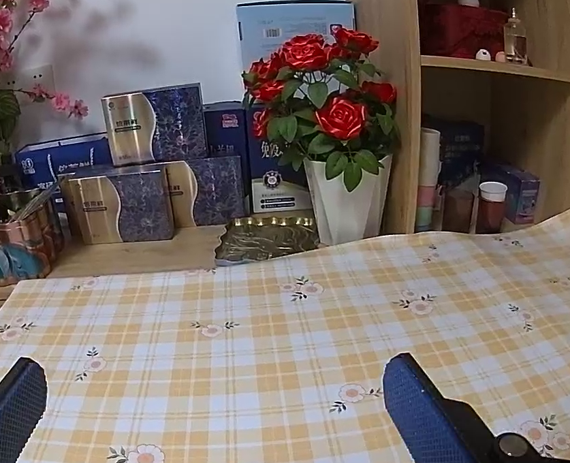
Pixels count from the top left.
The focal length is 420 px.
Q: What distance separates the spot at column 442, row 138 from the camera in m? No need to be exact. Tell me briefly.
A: Close to 1.01 metres.
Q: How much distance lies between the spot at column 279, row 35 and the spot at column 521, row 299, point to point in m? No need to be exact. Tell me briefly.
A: Roughly 0.73 metres in a straight line.
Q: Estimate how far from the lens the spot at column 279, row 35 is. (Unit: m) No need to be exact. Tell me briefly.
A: It's about 0.88 metres away.
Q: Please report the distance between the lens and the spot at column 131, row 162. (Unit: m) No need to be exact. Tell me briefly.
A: 0.87 metres.
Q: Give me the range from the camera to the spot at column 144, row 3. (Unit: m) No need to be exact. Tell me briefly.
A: The camera is 0.88 metres from the spot at column 144, row 3.
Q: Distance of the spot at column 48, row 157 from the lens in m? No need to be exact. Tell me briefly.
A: Estimated at 0.91 metres.
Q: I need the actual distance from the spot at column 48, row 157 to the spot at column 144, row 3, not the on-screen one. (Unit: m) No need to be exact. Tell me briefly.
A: About 0.46 metres apart.
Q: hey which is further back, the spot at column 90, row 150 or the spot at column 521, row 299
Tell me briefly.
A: The spot at column 90, row 150 is deeper.
